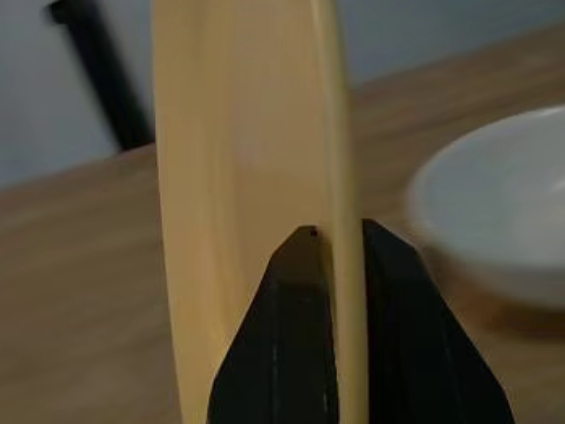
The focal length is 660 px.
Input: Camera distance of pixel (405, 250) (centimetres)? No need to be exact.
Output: That's 9 centimetres.
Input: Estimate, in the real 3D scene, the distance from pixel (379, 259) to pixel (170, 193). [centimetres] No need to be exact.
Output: roughly 15 centimetres
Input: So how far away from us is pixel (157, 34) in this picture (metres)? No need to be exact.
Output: 0.21 metres or so.
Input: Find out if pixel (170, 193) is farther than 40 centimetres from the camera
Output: no
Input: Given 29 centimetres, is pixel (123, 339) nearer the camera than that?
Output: no
